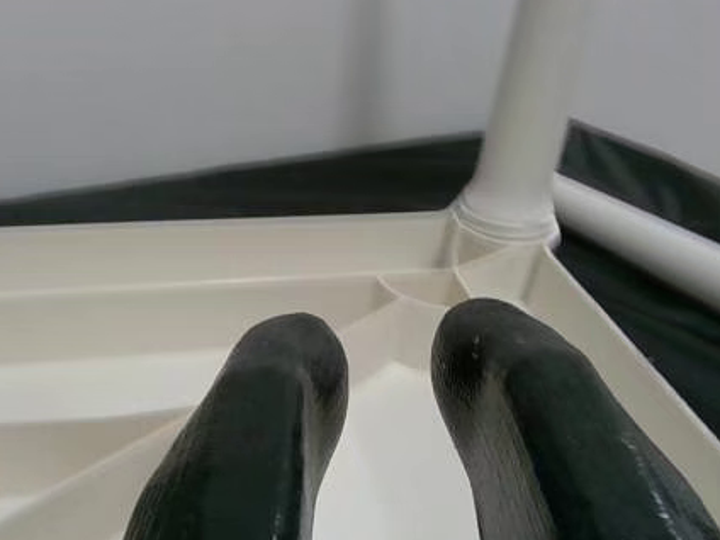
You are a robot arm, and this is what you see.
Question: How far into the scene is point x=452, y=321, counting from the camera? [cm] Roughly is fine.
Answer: That's 10 cm.

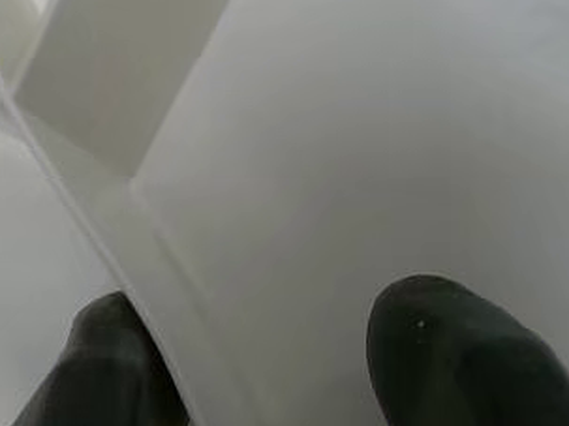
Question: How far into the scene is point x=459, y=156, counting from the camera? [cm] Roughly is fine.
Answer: That's 12 cm.

